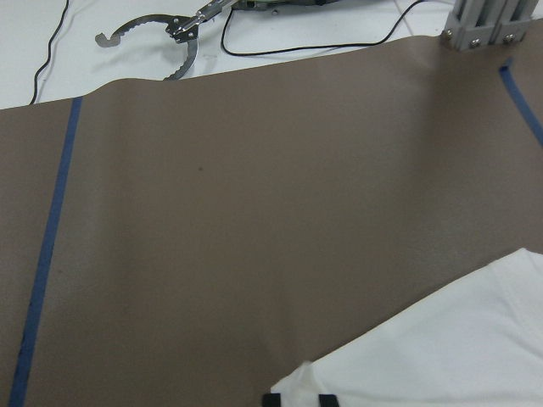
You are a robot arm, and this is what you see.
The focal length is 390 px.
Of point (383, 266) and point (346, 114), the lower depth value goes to point (383, 266).
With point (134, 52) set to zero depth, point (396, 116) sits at -0.26 m.
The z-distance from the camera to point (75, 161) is 0.35 m.
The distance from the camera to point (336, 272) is 0.27 m.
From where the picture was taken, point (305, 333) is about 0.25 m away.
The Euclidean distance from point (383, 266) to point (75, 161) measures 0.27 m.
